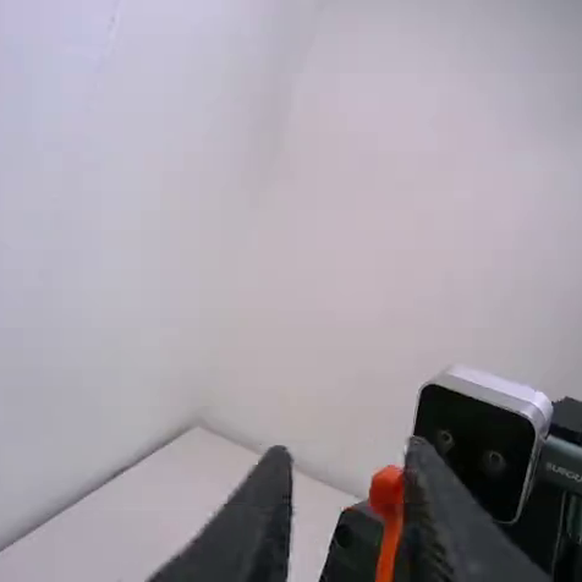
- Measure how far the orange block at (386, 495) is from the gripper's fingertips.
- about 0.4 inches
